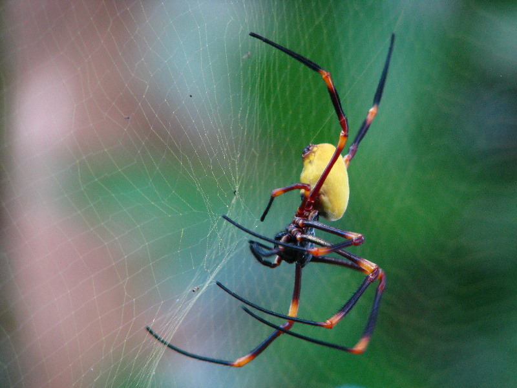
Measured point to point, the surface at [378, 161] and the golden orb weaver spider near [304, 226] are 3.6 inches apart.
Looking at the surface at [50, 20] and the surface at [378, 161], the one further back is the surface at [378, 161].
The surface at [50, 20] lies at a distance from the surface at [45, 129] of about 1.2 inches.
From the lens, the golden orb weaver spider near [304, 226] is about 7.4 inches away.
